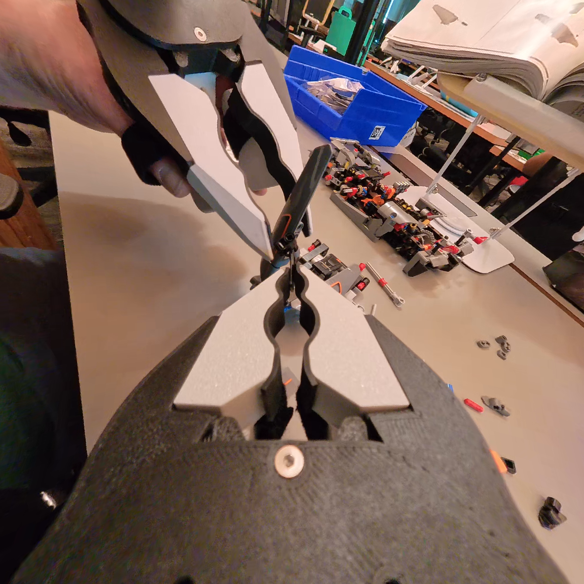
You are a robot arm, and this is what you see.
the sub-assembly at x=300, y=196–the partly built car chassis at x=395, y=215 distance: 210 millimetres.
measured depth of the open booklet at x=474, y=38: 315 millimetres.
direct distance the spot at x=420, y=18–the open booklet at x=474, y=38: 97 millimetres.
viewer distance to the sub-assembly at x=300, y=196: 141 millimetres.
measured depth of the spot at x=49, y=382: 179 millimetres.
the partly built car chassis at x=395, y=215/the spot at x=200, y=272 closer to camera: The spot at x=200, y=272.
the spot at x=319, y=109 camera depth: 502 millimetres.
depth difference (the spot at x=342, y=65 farther than the spot at x=420, y=18): 256 millimetres.
